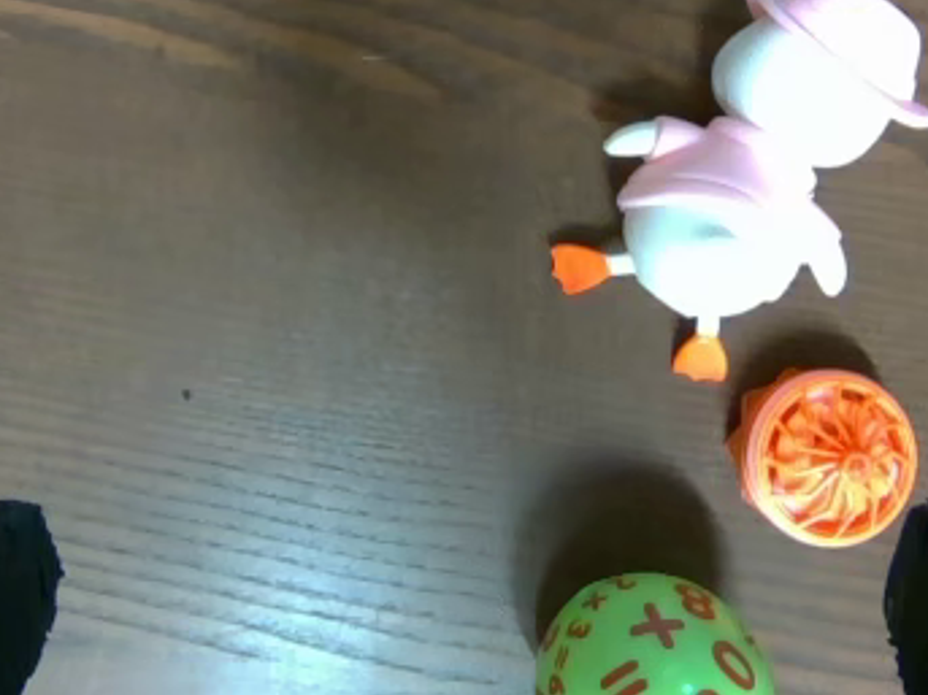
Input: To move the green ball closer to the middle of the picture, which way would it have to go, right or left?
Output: left
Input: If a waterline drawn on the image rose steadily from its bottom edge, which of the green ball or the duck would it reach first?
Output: the green ball
